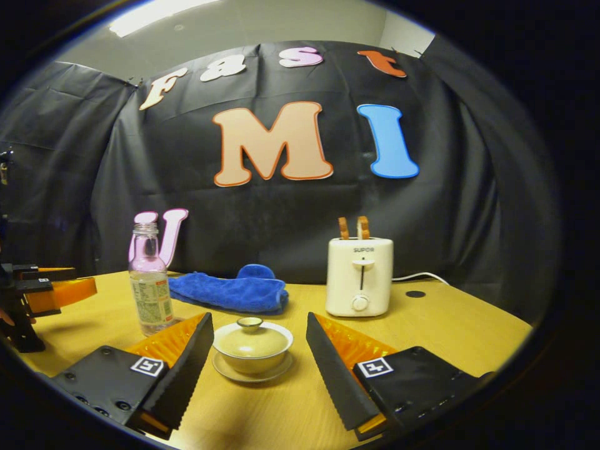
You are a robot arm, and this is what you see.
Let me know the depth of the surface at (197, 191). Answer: About 0.642 m
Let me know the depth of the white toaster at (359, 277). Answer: About 0.342 m
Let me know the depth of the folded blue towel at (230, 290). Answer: About 0.414 m
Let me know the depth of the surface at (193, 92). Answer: About 0.643 m
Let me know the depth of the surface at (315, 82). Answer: About 0.605 m
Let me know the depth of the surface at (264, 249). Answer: About 0.650 m
